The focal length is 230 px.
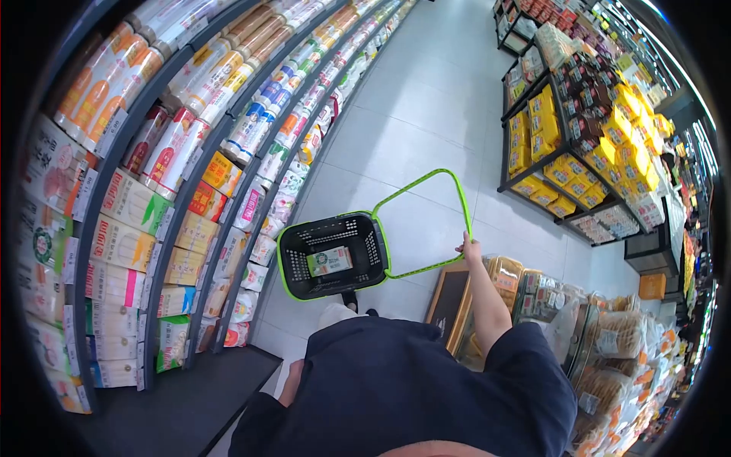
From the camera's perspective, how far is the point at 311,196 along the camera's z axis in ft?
5.273

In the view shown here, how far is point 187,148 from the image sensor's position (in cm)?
49.2

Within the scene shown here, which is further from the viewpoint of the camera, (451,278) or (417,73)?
(417,73)

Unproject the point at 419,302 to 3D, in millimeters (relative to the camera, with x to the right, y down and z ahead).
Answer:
(331, 535, 1553)

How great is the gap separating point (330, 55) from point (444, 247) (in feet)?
4.875

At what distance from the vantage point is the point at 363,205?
1.645 m

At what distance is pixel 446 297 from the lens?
128.0 centimetres

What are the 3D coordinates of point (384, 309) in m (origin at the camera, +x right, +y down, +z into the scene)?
(0.084, 0.553, 1.486)

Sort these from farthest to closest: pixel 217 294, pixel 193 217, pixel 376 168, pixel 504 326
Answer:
pixel 376 168, pixel 217 294, pixel 193 217, pixel 504 326

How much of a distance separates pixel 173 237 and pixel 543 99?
7.733 feet

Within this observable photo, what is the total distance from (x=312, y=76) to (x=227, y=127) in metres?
0.657

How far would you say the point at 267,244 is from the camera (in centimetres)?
131.6

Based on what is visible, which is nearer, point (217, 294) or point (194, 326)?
point (194, 326)

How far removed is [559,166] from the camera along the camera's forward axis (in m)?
1.170

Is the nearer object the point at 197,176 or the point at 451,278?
the point at 197,176

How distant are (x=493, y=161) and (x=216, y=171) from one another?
6.932 feet

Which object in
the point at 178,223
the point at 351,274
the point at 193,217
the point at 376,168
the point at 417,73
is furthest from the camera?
the point at 417,73

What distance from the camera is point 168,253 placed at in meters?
0.478

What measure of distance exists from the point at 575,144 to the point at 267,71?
156.9 cm

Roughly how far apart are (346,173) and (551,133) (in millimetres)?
1501

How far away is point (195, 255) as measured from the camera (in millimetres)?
674

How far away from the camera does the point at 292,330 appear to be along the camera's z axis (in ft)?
5.049

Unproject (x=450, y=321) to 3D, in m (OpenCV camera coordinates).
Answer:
(0.419, 0.510, 1.124)
